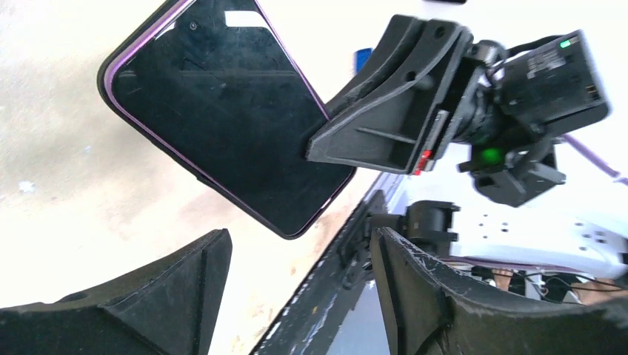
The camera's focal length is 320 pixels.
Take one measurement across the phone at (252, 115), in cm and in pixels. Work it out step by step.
Real size ~ 14.5 cm
Endpoints: (145, 21), (339, 191)
Apparent size = sqrt((339 - 145)**2 + (191 - 21)**2) = 258 px
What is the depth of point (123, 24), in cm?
22.2
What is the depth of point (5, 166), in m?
0.169
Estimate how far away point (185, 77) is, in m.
0.135
